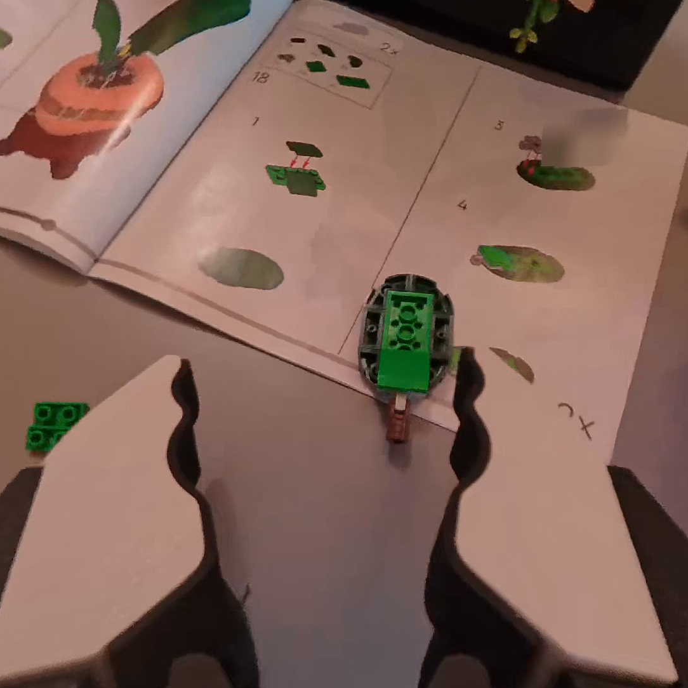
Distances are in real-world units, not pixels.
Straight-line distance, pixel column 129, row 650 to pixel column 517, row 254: 18.7 centimetres.
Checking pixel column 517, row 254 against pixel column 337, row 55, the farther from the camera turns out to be pixel column 337, row 55.
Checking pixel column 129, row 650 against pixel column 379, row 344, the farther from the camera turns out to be pixel column 379, row 344.
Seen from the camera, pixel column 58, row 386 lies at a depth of 17.2 centimetres.
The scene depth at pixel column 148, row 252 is 19.6 centimetres.
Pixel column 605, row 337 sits 18.8 centimetres from the camera.
